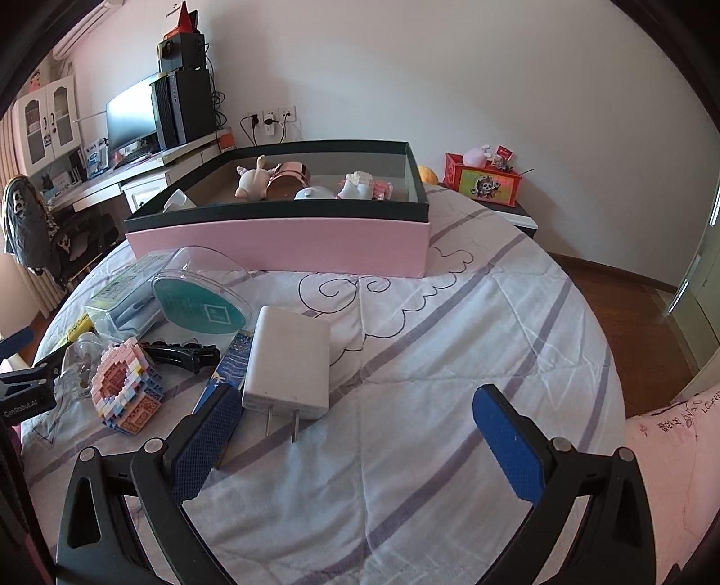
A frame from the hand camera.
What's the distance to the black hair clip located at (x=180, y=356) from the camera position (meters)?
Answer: 0.133 m.
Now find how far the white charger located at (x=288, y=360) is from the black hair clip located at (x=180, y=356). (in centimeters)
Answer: 6.8 cm.
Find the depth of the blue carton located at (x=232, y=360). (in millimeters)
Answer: 138 mm.
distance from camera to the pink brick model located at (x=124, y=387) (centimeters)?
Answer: 10.8 cm.
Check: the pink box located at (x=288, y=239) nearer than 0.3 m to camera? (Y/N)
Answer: Y.
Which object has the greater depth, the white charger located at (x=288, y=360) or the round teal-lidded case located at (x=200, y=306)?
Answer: The round teal-lidded case.
